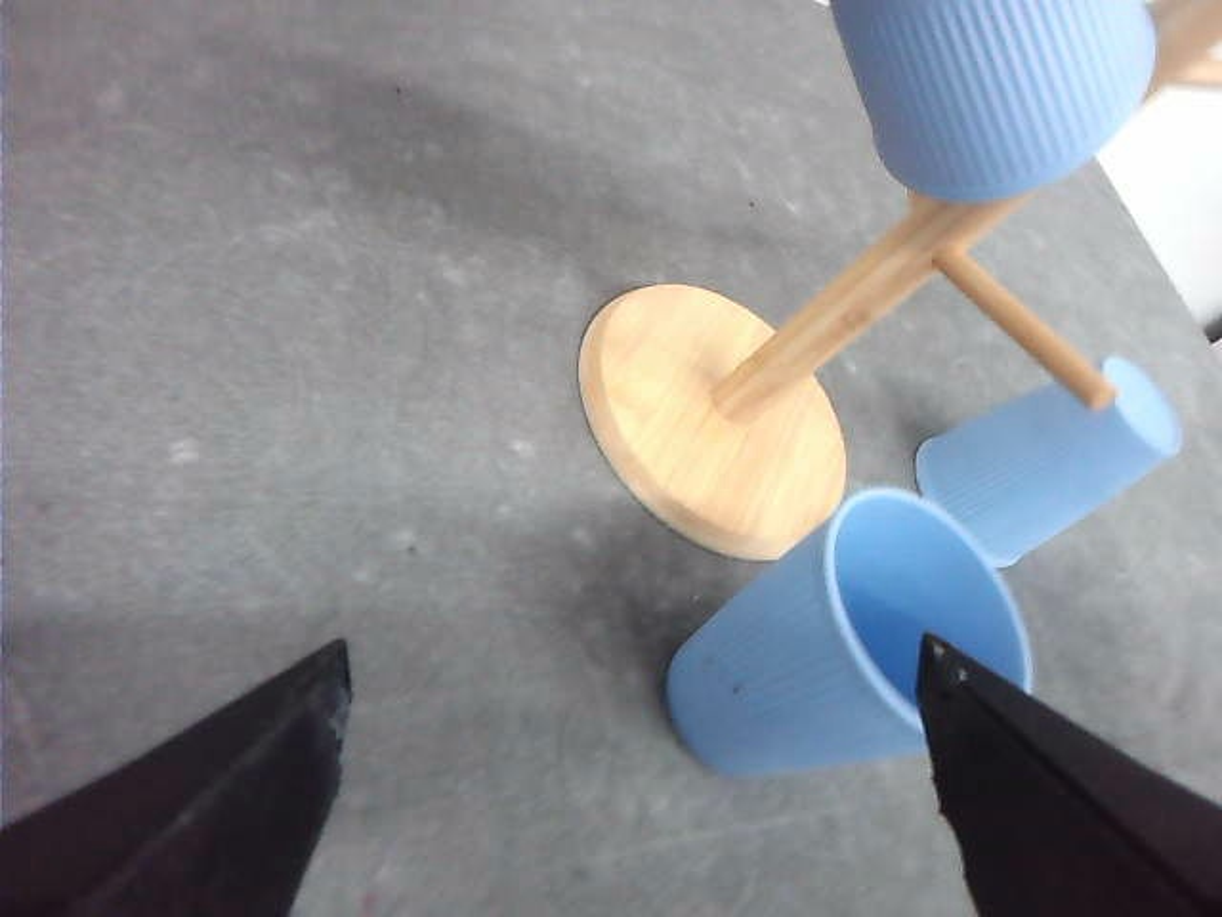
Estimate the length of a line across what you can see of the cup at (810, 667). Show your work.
Physical span ~ 12.6 cm
Endpoints: (685, 741), (987, 565)
Span in the image = sqrt((987 - 685)**2 + (741 - 565)**2) = 350 px
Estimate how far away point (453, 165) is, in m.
0.424
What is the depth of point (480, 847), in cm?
27.4
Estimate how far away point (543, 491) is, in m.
0.356
